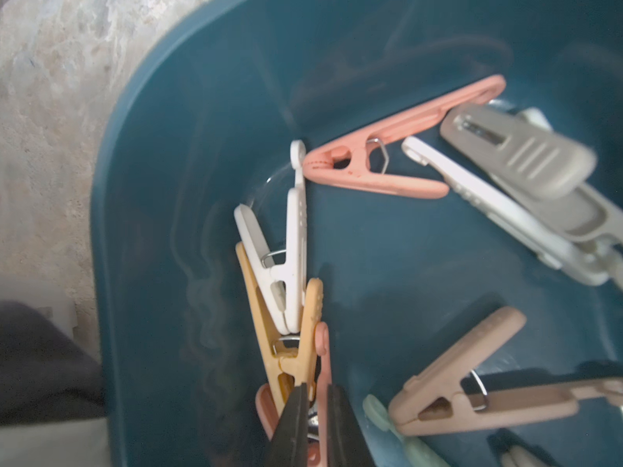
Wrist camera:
Query: Which is closest to the camera between the point at (x=74, y=446) and the point at (x=391, y=218)?
A: the point at (x=391, y=218)
B: the point at (x=74, y=446)
Result: B
Query: Give me the direct distance from the point at (x=143, y=238) to the point at (x=79, y=220).
A: 13.4 centimeters
B: 61.5 centimeters
C: 28.7 centimeters
Result: A
Query: camera to the point at (x=78, y=358) distance pls
A: 11.3 centimeters
B: 6.9 centimeters
C: 4.2 centimeters
Result: B
Query: the depth at the point at (x=143, y=238)?
A: 17.0 centimeters
B: 33.0 centimeters
C: 8.7 centimeters
D: 4.5 centimeters
Result: C
Query: Please tell me the depth of the point at (x=117, y=418) as seen from the camera.
A: 7.0 centimeters
B: 11.1 centimeters
Result: A
Query: distance from the point at (x=74, y=446) to the point at (x=117, y=418)?
Result: 0.9 centimeters
Query: The point at (x=605, y=28) — depth?
A: 7.0 centimeters
B: 13.4 centimeters
Result: A
Query: distance from camera to the point at (x=79, y=220)?
A: 17.7 centimeters
B: 31.7 centimeters
Result: A
